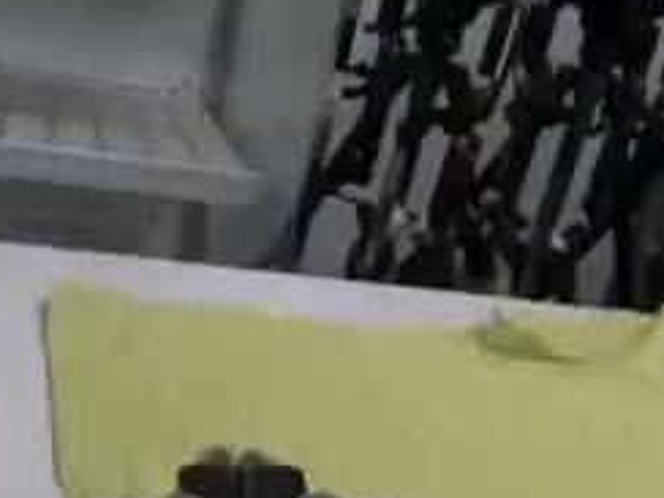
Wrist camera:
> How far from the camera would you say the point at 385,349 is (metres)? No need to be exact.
0.52
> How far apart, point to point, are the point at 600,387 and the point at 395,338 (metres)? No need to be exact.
0.12
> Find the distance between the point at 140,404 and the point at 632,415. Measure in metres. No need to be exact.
0.28
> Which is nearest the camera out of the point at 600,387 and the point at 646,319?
point at 600,387
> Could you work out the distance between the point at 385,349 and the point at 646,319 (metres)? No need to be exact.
0.26
